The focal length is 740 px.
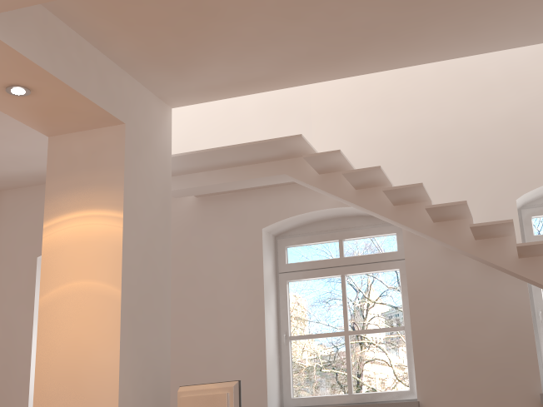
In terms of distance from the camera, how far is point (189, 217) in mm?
7159

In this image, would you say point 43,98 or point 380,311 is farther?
point 380,311

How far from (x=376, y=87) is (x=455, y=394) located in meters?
2.84

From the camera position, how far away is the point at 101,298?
5028mm

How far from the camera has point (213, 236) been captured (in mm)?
7015

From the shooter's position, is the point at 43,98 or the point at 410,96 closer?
the point at 43,98

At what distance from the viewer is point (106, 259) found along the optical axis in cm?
509

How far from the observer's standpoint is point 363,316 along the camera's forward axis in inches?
333

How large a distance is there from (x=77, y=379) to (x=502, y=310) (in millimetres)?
3316

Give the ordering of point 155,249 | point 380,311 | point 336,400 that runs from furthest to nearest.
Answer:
point 380,311 > point 336,400 > point 155,249

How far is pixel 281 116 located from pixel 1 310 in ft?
11.2

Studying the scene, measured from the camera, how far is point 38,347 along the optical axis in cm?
510

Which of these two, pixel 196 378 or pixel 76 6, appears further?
pixel 196 378

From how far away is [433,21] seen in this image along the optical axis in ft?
15.8

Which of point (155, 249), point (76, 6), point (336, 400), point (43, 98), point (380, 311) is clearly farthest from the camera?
point (380, 311)

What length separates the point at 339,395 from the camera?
21.5 feet

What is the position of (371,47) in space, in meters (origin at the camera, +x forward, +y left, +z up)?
(5.14, -0.71, 1.10)

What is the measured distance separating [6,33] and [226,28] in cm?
136

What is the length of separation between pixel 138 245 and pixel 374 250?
3.96 metres

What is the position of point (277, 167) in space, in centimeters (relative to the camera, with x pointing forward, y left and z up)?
(622, -5, 30)

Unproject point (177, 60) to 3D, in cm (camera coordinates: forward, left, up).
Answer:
(527, 66, 101)

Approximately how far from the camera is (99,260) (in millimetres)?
5110

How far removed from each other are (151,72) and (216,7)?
3.35 ft
